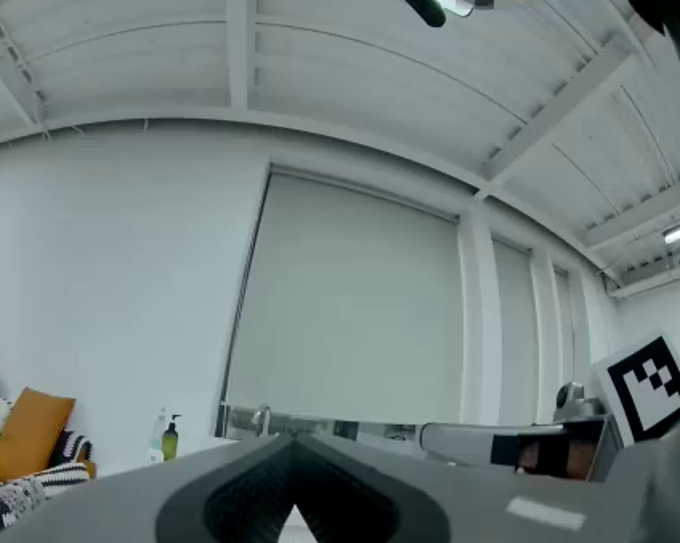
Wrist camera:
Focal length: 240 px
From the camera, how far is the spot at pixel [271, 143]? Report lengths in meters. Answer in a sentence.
Looking through the camera, the spot at pixel [271, 143] is about 1.595 m away.
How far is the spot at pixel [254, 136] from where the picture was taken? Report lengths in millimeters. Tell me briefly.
The depth of the spot at pixel [254, 136] is 1581 mm.
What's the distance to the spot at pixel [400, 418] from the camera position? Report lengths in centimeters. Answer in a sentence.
Looking through the camera, the spot at pixel [400, 418] is about 130.7 cm away.
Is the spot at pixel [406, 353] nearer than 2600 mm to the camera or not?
yes
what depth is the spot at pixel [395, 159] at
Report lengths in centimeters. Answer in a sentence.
Relative to the camera, the spot at pixel [395, 159] sits at a depth of 188.1 cm.
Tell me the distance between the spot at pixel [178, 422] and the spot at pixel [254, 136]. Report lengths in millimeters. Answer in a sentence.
The segment joining the spot at pixel [178, 422] and the spot at pixel [254, 136] has a length of 1828 mm.
